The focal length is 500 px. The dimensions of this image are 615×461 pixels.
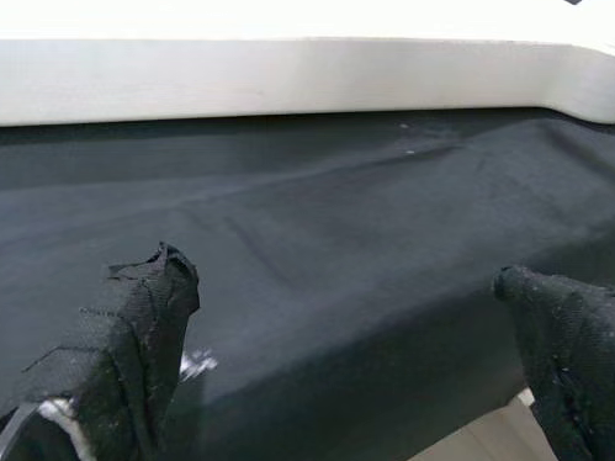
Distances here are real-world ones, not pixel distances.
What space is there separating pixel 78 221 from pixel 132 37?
0.228 ft

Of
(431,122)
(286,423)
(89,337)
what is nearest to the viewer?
(89,337)

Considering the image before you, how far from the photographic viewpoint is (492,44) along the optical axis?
0.22 m

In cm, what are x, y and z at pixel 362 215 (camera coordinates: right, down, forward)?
(2.0, -0.5, 17.9)

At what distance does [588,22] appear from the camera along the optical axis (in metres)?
0.23

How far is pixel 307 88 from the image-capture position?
0.21 meters

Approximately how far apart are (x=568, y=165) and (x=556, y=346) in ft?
0.54

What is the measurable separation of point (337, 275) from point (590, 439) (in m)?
0.09

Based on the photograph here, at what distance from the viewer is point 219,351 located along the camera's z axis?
132 mm

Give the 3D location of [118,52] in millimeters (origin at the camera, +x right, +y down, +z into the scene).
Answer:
(-68, -65, 183)

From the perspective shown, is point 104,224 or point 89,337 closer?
point 89,337

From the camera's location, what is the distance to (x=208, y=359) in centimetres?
13.1

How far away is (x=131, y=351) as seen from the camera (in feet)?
0.24

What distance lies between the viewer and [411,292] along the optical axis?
158 mm

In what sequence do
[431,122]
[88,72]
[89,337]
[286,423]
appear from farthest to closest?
[431,122] > [88,72] > [286,423] > [89,337]

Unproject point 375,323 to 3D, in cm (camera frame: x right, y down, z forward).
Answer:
(2.0, 2.8, 14.9)

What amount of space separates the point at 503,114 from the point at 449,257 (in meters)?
0.12

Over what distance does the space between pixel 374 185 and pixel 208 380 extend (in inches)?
3.85

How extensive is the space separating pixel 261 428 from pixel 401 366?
51mm

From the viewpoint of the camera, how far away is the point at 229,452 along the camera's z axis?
0.13m

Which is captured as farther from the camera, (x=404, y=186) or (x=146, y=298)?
(x=404, y=186)

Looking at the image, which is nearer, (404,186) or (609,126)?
(404,186)

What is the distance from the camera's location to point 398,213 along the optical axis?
7.18 inches
